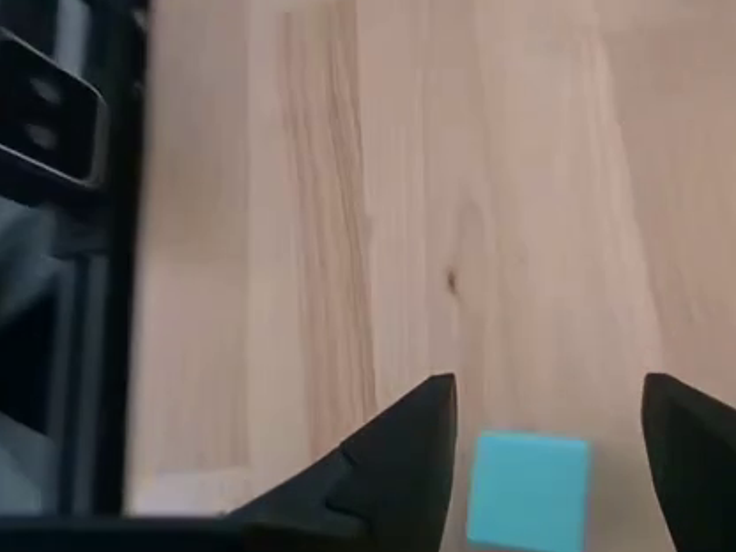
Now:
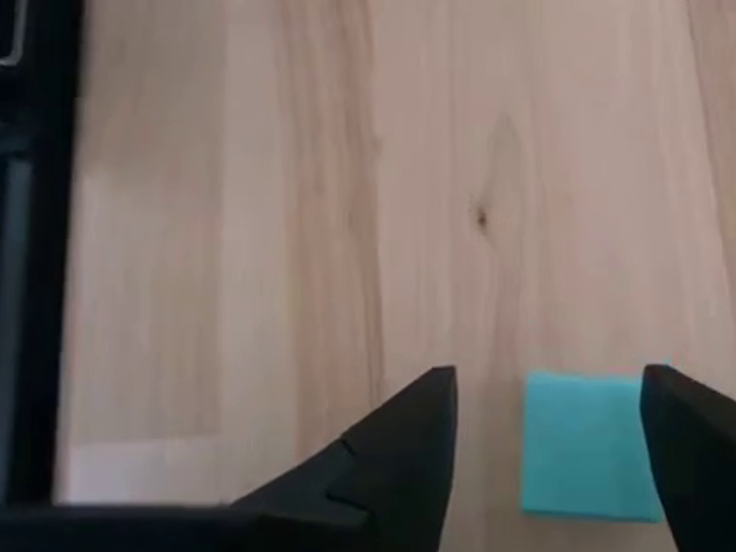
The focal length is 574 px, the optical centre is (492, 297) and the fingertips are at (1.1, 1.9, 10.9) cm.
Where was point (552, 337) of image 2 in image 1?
[512, 378]
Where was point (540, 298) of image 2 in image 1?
[501, 347]
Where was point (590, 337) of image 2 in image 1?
[543, 376]
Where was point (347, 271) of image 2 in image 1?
[346, 332]
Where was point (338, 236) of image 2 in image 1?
[339, 303]
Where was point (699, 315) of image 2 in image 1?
[635, 357]
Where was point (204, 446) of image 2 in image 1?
[237, 477]
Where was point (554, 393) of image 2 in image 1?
[504, 449]
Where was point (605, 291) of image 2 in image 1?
[555, 340]
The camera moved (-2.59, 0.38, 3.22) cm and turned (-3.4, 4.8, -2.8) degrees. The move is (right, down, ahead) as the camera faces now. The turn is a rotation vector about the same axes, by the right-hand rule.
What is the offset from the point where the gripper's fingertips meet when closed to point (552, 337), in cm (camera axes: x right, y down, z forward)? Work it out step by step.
Same point in image 1: (512, 378)
Lens distortion: small
Without the rotation = (512, 378) rotated by (3.4, -4.8, 2.8) degrees = (461, 343)
Parallax in x = 461 - 552 = -91 px
Pixels from centre = 461 - 492 = -31 px
Depth = (focal length * move right - pixels from centre * move ahead) / parallax = (574 * (-2.59) - (-31) * 3.22) / (-91) = (-1486.66 - (-99.82)) / (-91) = -1386.84 / (-91) = 15.2 cm
Right of the camera = (x - centre x) * depth / focal length = (552 - 492) * 15.2 / 574 = 1.6 cm
Down from the camera = (y - centre y) * depth / focal length = (337 - 297) * 15.2 / 574 = 1.1 cm
Offset = (right, down, depth) - fingertips = (1.6, 1.1, 15.2) - (1.1, 1.9, 10.9) = (0.5, -0.8, 4.3) cm
Is that point where the fingertips would close? no
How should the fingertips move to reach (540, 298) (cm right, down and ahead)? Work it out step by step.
Same point in image 1: (501, 347)
Lens distortion: small
Without the rotation = (501, 347) rotated by (3.4, -4.8, 2.8) degrees = (451, 312)
Parallax in x = 451 - 540 = -89 px
Pixels from centre = 451 - 492 = -41 px
Depth = (focal length * move right - pixels from centre * move ahead) / parallax = (574 * (-2.59) - (-41) * 3.22) / (-89) = (-1486.66 - (-132.02)) / (-89) = -1354.64 / (-89) = 15.2 cm
Right of the camera = (x - centre x) * depth / focal length = (540 - 492) * 15.2 / 574 = 1.3 cm
Down from the camera = (y - centre y) * depth / focal length = (298 - 297) * 15.2 / 574 = 0.0 cm
Offset = (right, down, depth) - fingertips = (1.3, 0.0, 15.2) - (1.1, 1.9, 10.9) = (0.2, -1.9, 4.3) cm
Is that point where the fingertips would close? no
